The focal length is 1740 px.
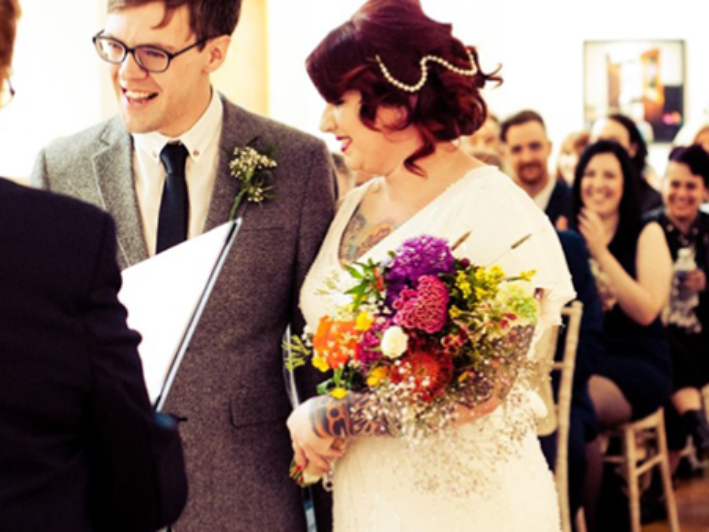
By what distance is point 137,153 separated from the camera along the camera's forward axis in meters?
3.05

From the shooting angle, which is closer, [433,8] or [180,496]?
[180,496]

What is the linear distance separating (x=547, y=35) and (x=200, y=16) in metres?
9.80

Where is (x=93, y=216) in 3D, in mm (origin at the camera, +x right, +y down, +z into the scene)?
(-284, -54, 1905)

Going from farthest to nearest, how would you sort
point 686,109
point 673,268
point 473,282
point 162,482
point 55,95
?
point 686,109
point 55,95
point 673,268
point 473,282
point 162,482

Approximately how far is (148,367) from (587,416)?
4141 millimetres

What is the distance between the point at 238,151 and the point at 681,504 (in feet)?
17.7

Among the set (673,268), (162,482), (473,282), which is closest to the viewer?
(162,482)

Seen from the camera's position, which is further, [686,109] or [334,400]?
[686,109]

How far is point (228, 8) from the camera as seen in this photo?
2962mm

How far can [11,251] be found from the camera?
6.02 ft

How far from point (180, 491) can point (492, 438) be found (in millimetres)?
1199

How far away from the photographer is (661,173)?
1256cm

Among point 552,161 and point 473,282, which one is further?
point 552,161

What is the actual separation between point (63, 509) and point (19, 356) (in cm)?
19

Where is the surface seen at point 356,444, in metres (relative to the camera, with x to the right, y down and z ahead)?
(0.00, 0.32, 3.12)

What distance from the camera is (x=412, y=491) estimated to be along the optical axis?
3079mm

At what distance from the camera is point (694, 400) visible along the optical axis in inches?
300

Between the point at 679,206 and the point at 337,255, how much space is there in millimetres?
4734

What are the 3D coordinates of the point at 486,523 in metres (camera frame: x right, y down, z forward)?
(0.24, 0.46, 3.09)

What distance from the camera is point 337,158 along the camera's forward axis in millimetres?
6103

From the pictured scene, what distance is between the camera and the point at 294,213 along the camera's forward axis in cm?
306

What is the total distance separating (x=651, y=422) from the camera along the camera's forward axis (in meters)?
7.04
